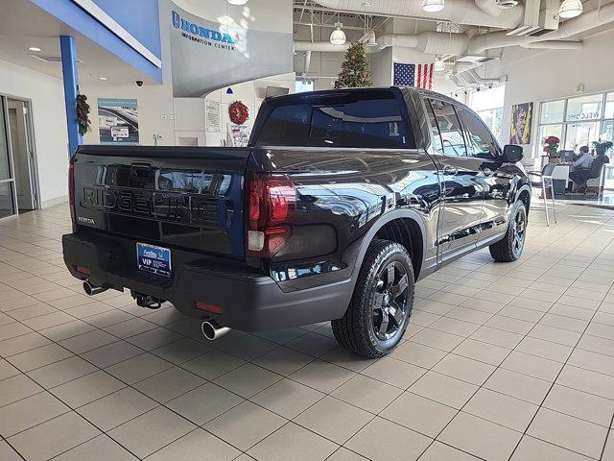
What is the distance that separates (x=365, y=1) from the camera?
32.7ft

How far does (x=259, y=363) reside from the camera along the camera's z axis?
2662mm

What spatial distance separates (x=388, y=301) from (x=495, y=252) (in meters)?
2.73

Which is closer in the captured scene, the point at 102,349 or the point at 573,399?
the point at 573,399

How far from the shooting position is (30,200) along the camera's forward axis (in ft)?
30.3

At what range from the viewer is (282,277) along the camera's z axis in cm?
199

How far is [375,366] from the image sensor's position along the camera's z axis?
262 centimetres

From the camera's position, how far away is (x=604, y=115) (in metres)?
14.2

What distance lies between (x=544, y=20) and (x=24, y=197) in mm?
12189

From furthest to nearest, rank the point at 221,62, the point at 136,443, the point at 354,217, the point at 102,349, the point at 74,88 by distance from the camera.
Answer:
the point at 221,62, the point at 74,88, the point at 102,349, the point at 354,217, the point at 136,443

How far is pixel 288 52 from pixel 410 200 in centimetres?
1196

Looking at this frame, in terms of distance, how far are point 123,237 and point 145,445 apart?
1065 mm

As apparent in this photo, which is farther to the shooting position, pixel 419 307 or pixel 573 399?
pixel 419 307

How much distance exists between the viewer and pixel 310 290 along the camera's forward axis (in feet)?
6.94

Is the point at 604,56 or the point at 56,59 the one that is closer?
the point at 56,59

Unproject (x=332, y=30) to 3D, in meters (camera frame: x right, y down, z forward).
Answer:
(1.03, -8.10, 18.69)

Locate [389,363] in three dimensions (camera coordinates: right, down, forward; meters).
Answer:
(0.48, 0.77, 2.66)

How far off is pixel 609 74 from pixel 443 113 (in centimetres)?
1332

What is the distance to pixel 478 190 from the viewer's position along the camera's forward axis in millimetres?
3676

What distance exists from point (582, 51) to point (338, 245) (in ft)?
52.1

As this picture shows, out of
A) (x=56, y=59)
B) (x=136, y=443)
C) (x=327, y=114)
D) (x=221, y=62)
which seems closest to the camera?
(x=136, y=443)

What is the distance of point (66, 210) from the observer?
925cm

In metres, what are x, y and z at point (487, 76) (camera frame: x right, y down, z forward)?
(7.83, -6.67, 19.98)
